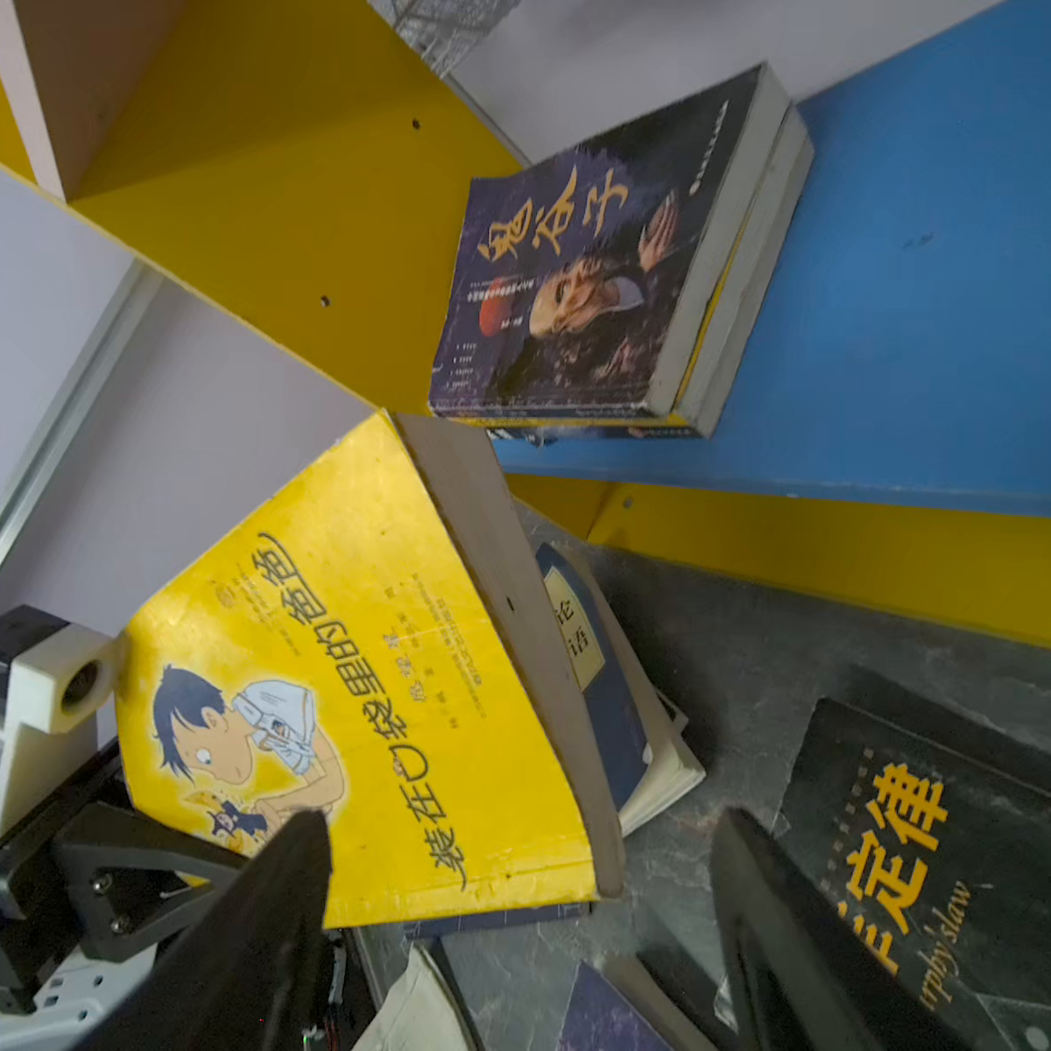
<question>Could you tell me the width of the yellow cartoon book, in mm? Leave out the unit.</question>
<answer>143</answer>
